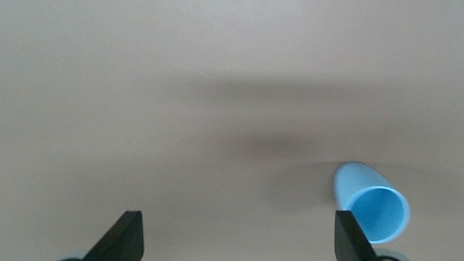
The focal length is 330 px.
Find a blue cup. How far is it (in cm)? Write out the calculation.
Location: (380, 209)
Endpoints: (338, 168), (400, 233)
Span in pixels = √((400 - 338)² + (233 - 168)²) = 90 px
Real span ≈ 12.0 cm
Distance from the camera = focal length × real span / span in pixels = 330 × 12.0 / 90 = 44.0 cm
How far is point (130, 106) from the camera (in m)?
0.475
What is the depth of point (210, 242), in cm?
52.5
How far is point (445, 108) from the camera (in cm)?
48.0
